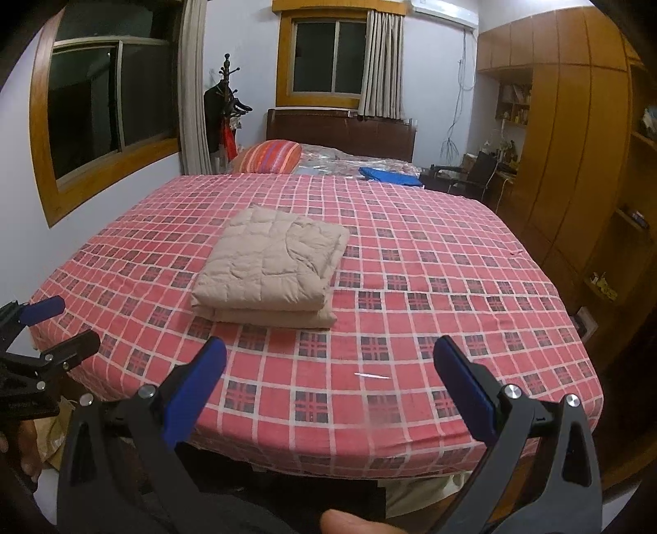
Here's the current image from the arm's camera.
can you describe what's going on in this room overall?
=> it's a bedroom with white walls, seen through a wide fisheye view, with a checked sheet spread over a big surface in front and another bed behind it. there are wood-framed windows, curtains, an air conditioner up on the wall and brown cupboards along the right side. black gripper arms with blue pads reach in from the bottom.
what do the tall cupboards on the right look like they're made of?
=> they look like wood or a wood-look panel with a brown finish.
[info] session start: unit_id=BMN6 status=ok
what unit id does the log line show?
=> the unit id in the log line is BMN6.
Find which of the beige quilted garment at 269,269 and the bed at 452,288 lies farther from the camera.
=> The bed
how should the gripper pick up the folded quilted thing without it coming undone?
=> pinch through all the folded layers at one edge and lift slowly so it stays folded.
